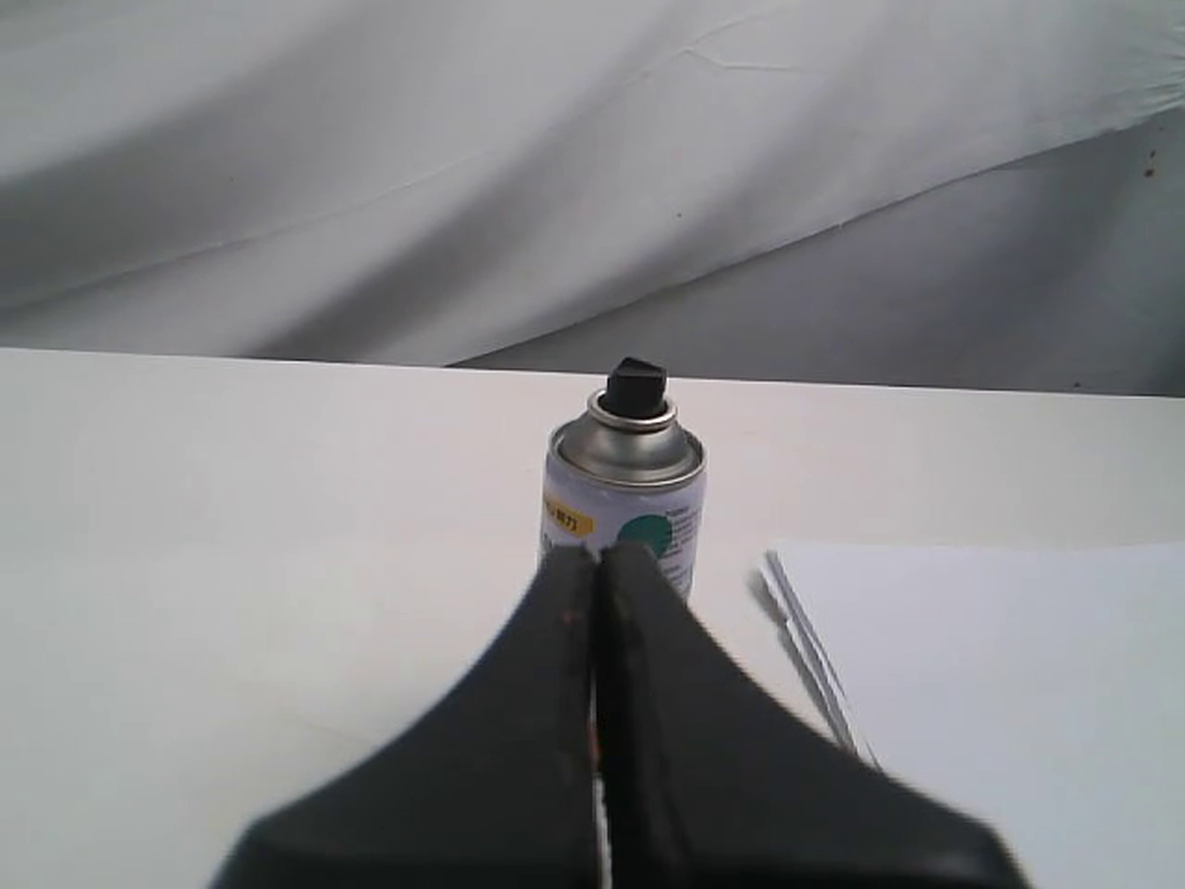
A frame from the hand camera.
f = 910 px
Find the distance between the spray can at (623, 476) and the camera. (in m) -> 0.311 meters
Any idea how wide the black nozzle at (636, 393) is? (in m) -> 0.022 meters
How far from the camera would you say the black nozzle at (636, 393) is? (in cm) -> 31.8 centimeters
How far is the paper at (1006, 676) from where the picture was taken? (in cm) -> 42.5 centimeters
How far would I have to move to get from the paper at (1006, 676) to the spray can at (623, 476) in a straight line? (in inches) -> 9.3 inches
